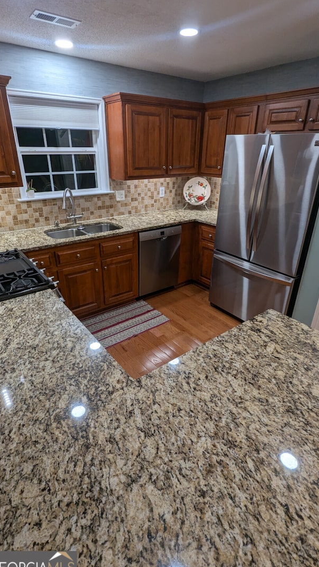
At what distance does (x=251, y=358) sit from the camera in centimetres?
106

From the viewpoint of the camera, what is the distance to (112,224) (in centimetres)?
322

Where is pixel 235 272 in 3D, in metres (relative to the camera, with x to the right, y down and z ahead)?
(0.77, -0.11, 2.94)

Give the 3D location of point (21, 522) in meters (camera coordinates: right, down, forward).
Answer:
(-0.28, 0.49, 0.59)

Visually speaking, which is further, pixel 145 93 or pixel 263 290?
pixel 145 93

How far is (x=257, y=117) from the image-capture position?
113 inches

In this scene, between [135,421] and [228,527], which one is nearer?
[228,527]

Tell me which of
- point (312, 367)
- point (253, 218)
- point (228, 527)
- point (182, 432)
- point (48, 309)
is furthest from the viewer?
point (253, 218)

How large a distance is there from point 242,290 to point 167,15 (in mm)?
2238

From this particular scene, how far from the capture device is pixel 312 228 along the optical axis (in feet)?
7.50

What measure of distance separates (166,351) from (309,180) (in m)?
1.80

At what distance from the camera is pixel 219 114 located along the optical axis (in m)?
3.24

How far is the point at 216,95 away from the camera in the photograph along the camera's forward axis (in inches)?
140

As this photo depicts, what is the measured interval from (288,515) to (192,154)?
358cm

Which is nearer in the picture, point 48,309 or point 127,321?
point 48,309

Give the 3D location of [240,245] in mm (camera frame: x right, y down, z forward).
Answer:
(783, -372, 2810)

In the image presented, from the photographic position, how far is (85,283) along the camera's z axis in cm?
289

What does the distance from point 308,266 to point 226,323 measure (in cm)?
101

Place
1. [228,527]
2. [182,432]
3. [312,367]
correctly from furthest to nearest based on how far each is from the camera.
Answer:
[312,367]
[182,432]
[228,527]

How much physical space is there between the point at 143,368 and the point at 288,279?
1457 millimetres

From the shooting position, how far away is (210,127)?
339 cm

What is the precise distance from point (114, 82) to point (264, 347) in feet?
10.3

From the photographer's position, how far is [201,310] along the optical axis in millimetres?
3279
